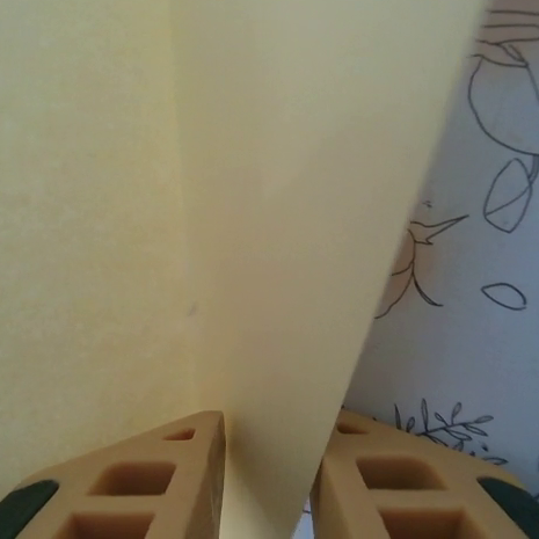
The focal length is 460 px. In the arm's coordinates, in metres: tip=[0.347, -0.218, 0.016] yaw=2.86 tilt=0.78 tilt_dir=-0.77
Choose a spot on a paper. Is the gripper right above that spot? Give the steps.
Paper: pixel (497, 358)
Going straight down, the gripper lands at: (266, 431)
Gap right in the image ~ 0.041 m
Gap up in the image ~ 0.021 m
Image right, in the arm's axes = (cos(yaw), sin(yaw)) = (cos(2.86), sin(2.86)) = (-0.961, 0.278)
Image up, in the arm's axes = (-sin(yaw), cos(yaw)) = (-0.278, -0.961)
Move = gap right * image right + gap up * image up = 0.041 * (-0.961, 0.278) + 0.021 * (-0.278, -0.961) = (-0.045, -0.009) m
Goal = tip + move = (0.347, -0.218) + (-0.045, -0.009) = (0.302, -0.227) m
Length of the move = sqrt((-0.045)**2 + (-0.009)**2) = 0.046 m
Lined up (within 0.02 m)? 0.046 >= 0.02, so no
